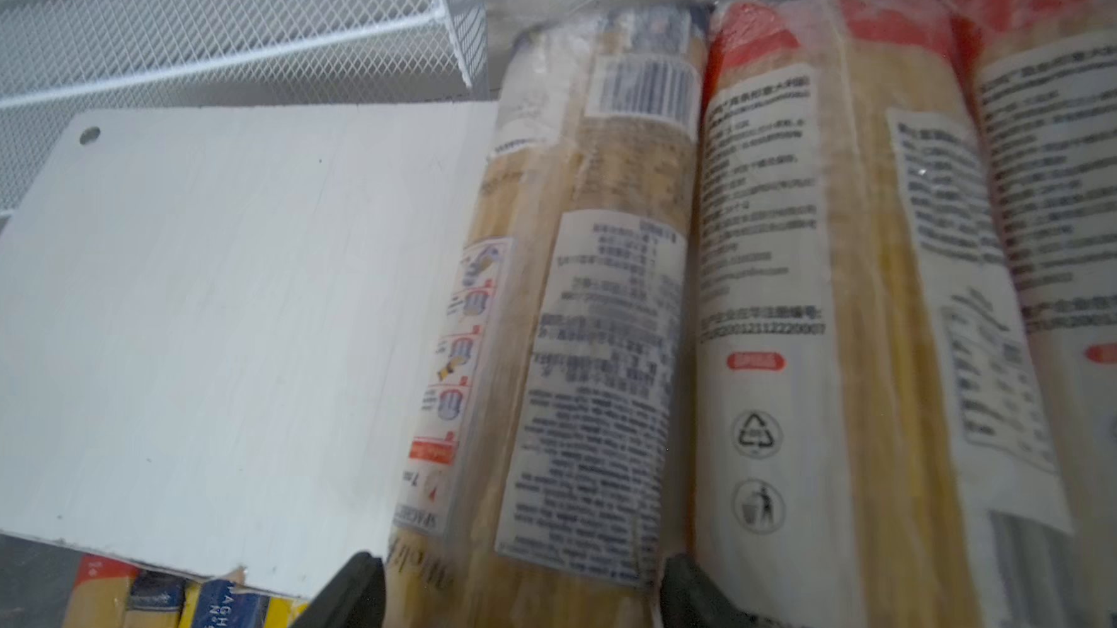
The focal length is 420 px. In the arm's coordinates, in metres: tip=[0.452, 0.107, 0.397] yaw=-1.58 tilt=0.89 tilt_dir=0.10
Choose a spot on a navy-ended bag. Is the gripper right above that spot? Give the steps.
Navy-ended bag: pixel (598, 344)
Going straight down, the gripper lands at: (521, 570)
Error right in the image ≈ 0.022 m
Error up in the image ≈ 0.051 m
Image right, in the arm's axes = (cos(yaw), sin(yaw)) = (cos(-1.58), sin(-1.58)) = (-0.009, -1.000)
Image up, in the arm's axes = (-sin(yaw), cos(yaw)) = (1.000, -0.009)
Move = error right * image right + error up * image up = 0.022 * (-0.009, -1.000) + 0.051 * (1.000, -0.009) = (0.051, -0.022) m
New position = tip + move = (0.452, 0.107) + (0.051, -0.022) = (0.503, 0.085) m
Length of the move = sqrt(0.051^2 + (-0.022)^2) = 0.056 m
Lined up (within 0.02 m)? 0.056 >= 0.02, so no
